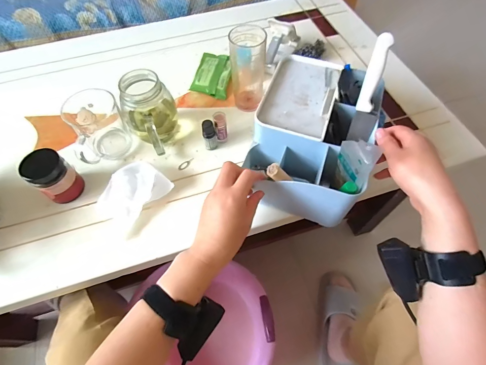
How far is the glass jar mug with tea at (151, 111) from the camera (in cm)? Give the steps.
Endpoints: (124, 74), (170, 139)
True size ≈ 14.3 cm
Size in the image = sqrt((170 - 124)^2 + (139 - 74)^2) = 80 px
Focal length ≈ 280 px
Depth = focal length * true size / size in the image = 280 * 14.3 / 80 = 50.0 cm
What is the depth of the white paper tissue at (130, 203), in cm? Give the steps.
Endpoints: (152, 165), (105, 217)
True size ≈ 11.6 cm
Size in the image = sqrt((152 - 105)^2 + (217 - 165)^2) = 70 px
Depth = focal length * true size / size in the image = 280 * 11.6 / 70 = 46.4 cm
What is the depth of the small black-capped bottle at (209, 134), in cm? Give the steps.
Endpoints: (206, 119), (212, 150)
True size ≈ 5.7 cm
Size in the image = sqrt((212 - 206)^2 + (150 - 119)^2) = 32 px
Depth = focal length * true size / size in the image = 280 * 5.7 / 32 = 49.9 cm
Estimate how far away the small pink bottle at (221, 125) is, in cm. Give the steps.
Endpoints: (218, 111), (222, 142)
True size ≈ 5.8 cm
Size in the image = sqrt((222 - 218)^2 + (142 - 111)^2) = 31 px
Depth = focal length * true size / size in the image = 280 * 5.8 / 31 = 52.4 cm
